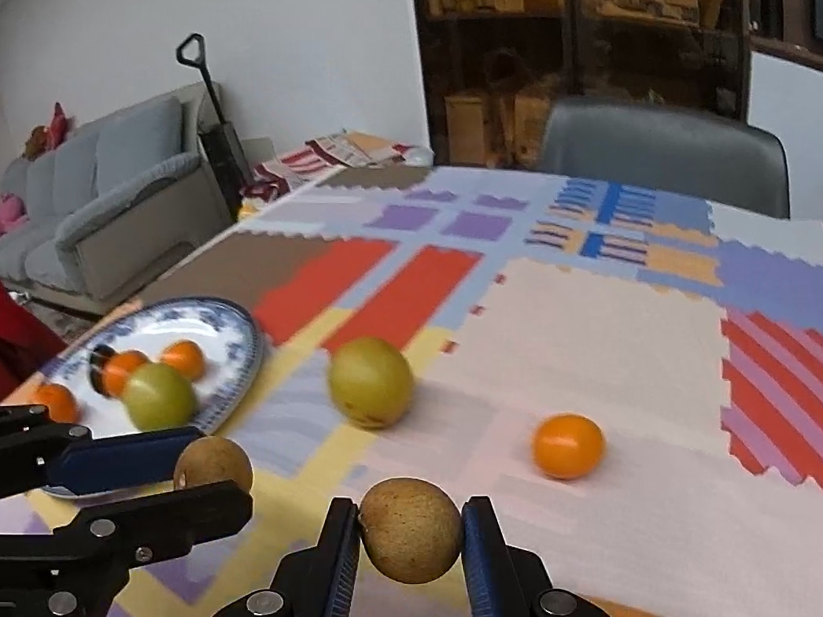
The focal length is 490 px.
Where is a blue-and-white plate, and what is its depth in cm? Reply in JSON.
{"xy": [225, 331], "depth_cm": 35.7}
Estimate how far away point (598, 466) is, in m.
0.237
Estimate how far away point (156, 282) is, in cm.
46.6
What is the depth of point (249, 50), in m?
1.566
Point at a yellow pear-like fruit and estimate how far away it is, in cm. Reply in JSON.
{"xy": [412, 526], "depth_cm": 10.9}
